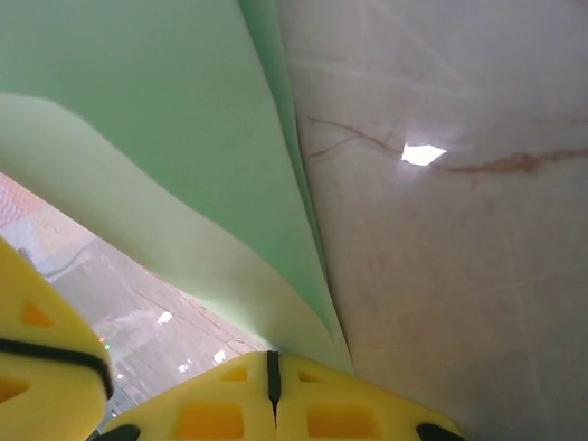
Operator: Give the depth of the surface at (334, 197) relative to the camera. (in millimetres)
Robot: 58 millimetres
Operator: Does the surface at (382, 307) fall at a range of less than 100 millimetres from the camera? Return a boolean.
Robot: true
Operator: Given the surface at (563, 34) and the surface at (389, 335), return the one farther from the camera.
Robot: the surface at (389, 335)
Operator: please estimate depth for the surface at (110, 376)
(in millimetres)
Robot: 76 millimetres
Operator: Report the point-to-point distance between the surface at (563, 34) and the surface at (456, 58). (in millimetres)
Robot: 8 millimetres
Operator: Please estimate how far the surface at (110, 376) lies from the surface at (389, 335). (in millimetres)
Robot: 49 millimetres
